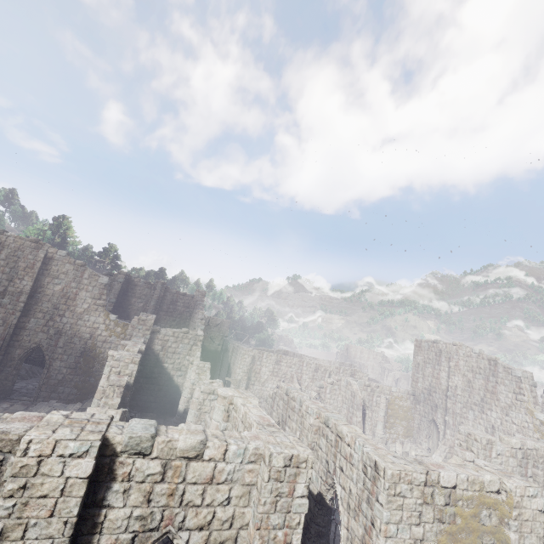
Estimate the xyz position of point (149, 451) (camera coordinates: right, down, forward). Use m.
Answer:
(-2.70, 3.96, 5.98)

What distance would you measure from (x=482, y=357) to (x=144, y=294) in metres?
36.5

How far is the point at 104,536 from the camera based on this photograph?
18.2ft

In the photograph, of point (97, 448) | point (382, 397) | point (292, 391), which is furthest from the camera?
point (382, 397)

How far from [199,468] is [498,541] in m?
9.97

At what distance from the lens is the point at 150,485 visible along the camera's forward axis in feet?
19.5

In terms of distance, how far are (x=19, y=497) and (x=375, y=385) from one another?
100ft

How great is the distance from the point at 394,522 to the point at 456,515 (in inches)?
97.9

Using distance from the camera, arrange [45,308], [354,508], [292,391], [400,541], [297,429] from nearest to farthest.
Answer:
[400,541]
[354,508]
[297,429]
[292,391]
[45,308]

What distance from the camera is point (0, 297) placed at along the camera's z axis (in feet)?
68.1

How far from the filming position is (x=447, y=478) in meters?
8.45

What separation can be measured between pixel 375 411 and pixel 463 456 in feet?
49.4

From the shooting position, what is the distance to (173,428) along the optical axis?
6.72 metres

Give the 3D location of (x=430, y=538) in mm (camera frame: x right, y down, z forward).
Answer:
(4690, 7883, 8047)

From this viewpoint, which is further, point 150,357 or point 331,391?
point 331,391

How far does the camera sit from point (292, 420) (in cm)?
1505

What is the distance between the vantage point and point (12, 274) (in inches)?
834

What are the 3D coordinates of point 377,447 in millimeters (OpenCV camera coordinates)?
(3623, 6009, 9312)

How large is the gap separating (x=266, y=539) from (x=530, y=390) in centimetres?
2741

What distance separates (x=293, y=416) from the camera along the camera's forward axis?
15.1 m

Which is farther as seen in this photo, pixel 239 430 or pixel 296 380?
pixel 296 380

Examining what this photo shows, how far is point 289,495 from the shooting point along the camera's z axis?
6.65 meters

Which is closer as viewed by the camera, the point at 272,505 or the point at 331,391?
the point at 272,505
